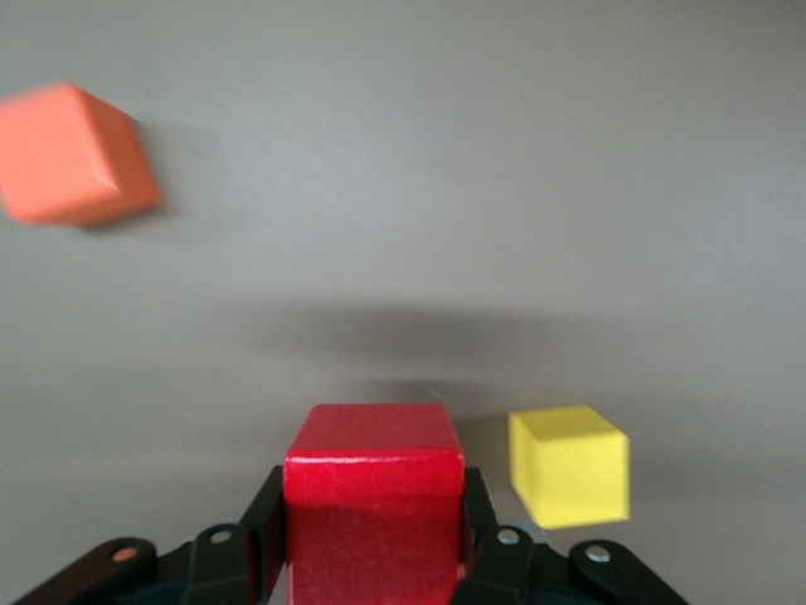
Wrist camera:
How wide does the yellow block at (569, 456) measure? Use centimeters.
7.0

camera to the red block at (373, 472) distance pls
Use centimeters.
13.5

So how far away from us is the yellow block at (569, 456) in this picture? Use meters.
0.257

